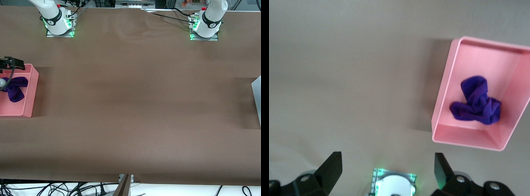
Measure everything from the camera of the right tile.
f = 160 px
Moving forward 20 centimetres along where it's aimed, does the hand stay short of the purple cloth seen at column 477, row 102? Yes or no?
Yes

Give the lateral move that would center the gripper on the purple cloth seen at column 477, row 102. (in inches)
9.9 inches to the right

